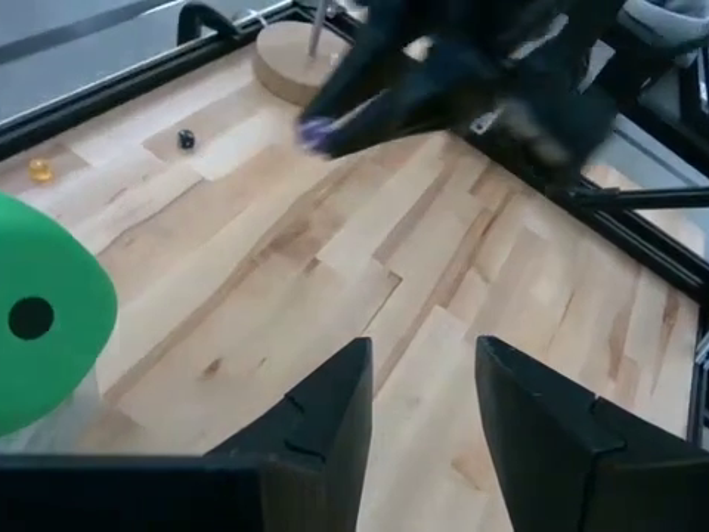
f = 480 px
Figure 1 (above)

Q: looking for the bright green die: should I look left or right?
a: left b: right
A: a
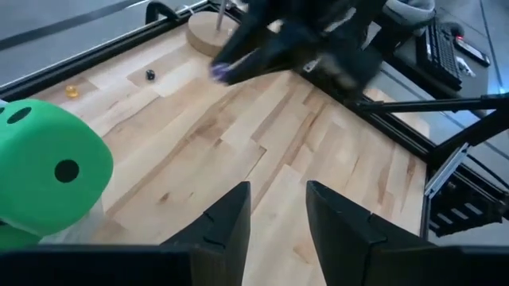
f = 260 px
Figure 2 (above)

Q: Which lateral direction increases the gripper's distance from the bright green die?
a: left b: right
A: b
